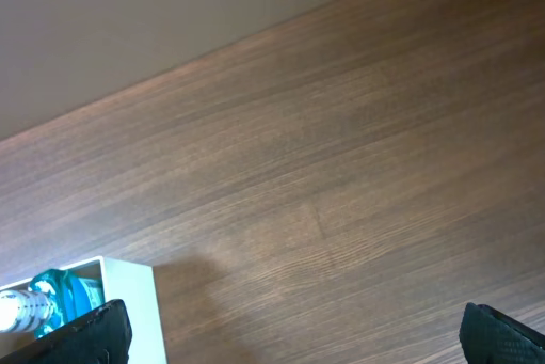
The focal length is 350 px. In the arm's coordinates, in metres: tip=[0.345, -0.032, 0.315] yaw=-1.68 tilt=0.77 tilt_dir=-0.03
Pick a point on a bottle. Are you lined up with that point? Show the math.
Bottle: pixel (62, 297)
Spot straight below the gripper: (325, 313)
Error right in the image ≈ -0.236 m
Error up in the image ≈ 0.010 m
Image right, in the arm's axes = (cos(yaw), sin(yaw)) = (cos(-1.68), sin(-1.68)) = (-0.109, -0.994)
Image up, in the arm's axes = (-sin(yaw), cos(yaw)) = (0.994, -0.109)
Move = error right * image right + error up * image up = -0.236 * (-0.109, -0.994) + 0.010 * (0.994, -0.109) = (0.036, 0.233) m
New position = tip + move = (0.345, -0.032) + (0.036, 0.233) = (0.381, 0.201) m
Length of the move = sqrt(0.036^2 + 0.233^2) = 0.236 m
Lined up (within 0.02 m)? 0.236 >= 0.02, so no
